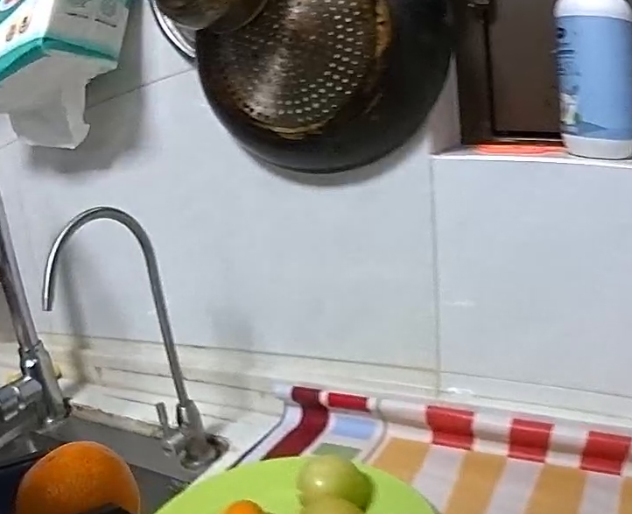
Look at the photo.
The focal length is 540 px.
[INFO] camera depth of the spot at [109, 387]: 669mm
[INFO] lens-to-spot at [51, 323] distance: 746mm
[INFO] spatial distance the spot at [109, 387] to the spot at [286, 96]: 458mm
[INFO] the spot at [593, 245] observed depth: 365mm
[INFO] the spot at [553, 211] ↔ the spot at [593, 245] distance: 39mm
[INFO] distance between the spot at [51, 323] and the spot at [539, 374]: 675mm
